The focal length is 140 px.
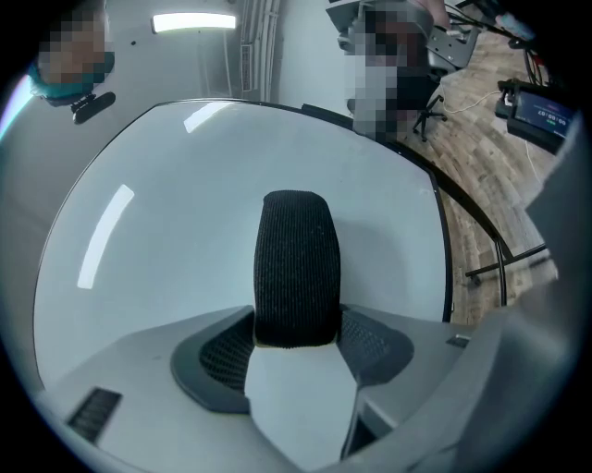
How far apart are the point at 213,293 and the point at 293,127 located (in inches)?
10.54

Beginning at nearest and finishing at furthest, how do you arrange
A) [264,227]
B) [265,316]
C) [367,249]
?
[265,316] → [264,227] → [367,249]

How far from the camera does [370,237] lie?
142 mm

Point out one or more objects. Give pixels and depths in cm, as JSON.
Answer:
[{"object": "eraser", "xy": [296, 249], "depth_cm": 10.9}]

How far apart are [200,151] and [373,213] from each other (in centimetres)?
25.2

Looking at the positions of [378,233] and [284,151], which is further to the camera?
[284,151]

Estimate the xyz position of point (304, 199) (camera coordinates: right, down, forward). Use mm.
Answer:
(9, -34, 128)

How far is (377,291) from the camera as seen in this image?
4.73 inches

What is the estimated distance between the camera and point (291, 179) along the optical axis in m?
0.158

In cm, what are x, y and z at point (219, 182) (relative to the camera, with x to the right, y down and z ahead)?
(-8.8, -6.2, 14.5)

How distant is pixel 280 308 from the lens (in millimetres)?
93

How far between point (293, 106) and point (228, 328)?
38.2 cm

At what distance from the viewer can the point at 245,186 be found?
5.75 inches

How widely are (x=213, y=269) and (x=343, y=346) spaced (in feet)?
0.409

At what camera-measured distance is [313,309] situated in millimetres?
94

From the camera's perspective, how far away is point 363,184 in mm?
173

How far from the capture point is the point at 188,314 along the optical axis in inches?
3.60

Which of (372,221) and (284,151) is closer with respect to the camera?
(372,221)
